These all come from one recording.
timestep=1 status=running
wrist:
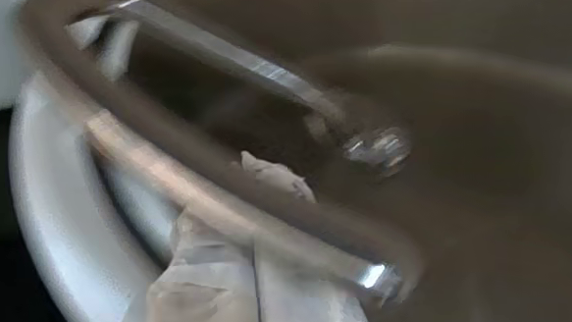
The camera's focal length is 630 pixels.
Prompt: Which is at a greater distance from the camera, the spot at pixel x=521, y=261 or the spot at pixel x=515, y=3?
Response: It's the spot at pixel x=515, y=3.

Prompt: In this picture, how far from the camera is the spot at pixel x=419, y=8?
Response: It's roughly 37.2 cm from the lens.

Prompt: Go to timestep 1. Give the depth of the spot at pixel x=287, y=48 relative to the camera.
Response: That's 34.5 cm.

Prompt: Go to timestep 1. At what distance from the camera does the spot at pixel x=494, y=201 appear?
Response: Around 32.8 cm.

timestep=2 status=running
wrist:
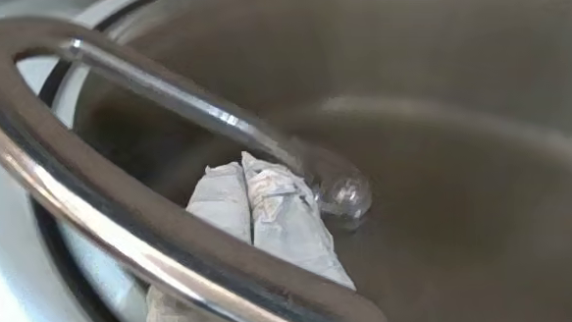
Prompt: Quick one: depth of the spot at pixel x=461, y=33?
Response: I'd say 35.3 cm.

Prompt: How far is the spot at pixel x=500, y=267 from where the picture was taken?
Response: Its depth is about 29.4 cm.

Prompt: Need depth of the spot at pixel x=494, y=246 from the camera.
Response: About 30.2 cm from the camera.

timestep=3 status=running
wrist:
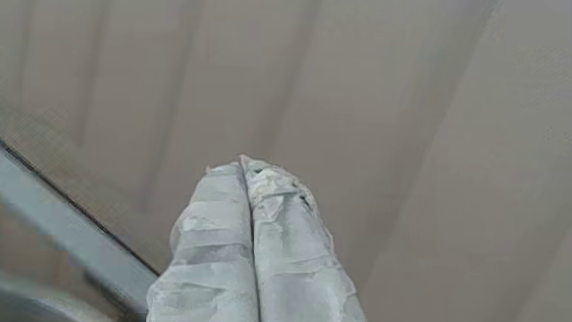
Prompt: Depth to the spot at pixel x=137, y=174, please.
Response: Depth: 42.1 cm.

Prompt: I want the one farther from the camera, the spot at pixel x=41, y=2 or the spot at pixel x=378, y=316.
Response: The spot at pixel x=41, y=2, I'd say.

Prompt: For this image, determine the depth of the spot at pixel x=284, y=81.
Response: Roughly 34.3 cm from the viewpoint.

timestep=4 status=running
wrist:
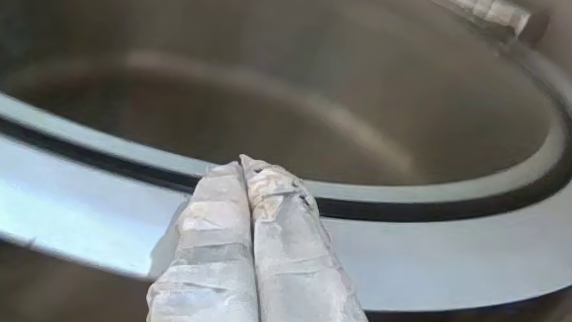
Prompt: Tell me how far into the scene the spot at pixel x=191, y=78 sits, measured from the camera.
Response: Estimated at 39.0 cm.

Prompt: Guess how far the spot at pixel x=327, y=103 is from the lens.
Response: About 38.3 cm from the camera.

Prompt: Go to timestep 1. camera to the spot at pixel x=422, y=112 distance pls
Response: 36.2 cm, roughly.

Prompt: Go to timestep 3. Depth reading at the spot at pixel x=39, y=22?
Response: It's about 44.0 cm away.

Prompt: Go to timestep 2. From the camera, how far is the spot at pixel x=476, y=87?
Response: The depth is 34.8 cm.

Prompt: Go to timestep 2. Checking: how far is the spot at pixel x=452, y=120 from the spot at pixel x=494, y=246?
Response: About 7.7 cm apart.

